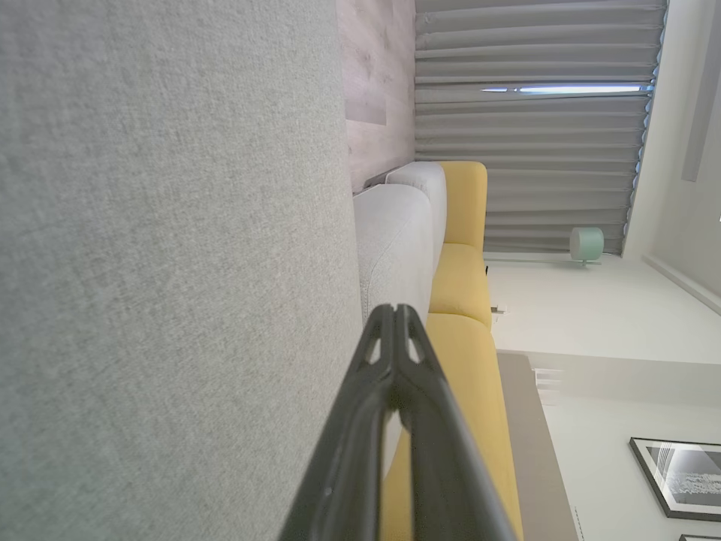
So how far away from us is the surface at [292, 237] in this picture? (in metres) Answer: 0.227 metres.
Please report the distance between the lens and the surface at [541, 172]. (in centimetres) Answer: The camera is 330.2 centimetres from the surface at [541, 172].
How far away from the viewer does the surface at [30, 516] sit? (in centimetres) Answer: The depth is 9.6 centimetres.
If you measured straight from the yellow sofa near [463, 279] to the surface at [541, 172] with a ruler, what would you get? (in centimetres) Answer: Looks like 187.5 centimetres.
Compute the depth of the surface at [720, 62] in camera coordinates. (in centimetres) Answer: I'd estimate 243.5 centimetres.
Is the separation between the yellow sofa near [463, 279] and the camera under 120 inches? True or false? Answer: true
